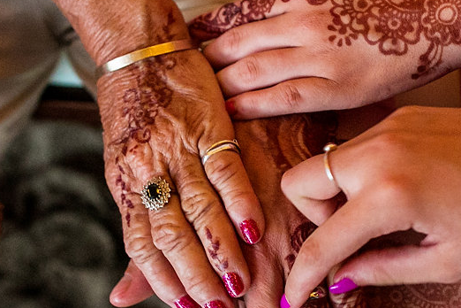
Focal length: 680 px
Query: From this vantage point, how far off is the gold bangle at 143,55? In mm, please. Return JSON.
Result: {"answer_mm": 448}
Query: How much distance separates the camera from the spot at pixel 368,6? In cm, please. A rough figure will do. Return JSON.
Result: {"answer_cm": 43}
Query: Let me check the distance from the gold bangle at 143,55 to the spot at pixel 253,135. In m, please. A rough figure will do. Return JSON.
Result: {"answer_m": 0.09}
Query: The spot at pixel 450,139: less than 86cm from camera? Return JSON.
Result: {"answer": true}
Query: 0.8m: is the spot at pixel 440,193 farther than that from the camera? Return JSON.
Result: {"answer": false}
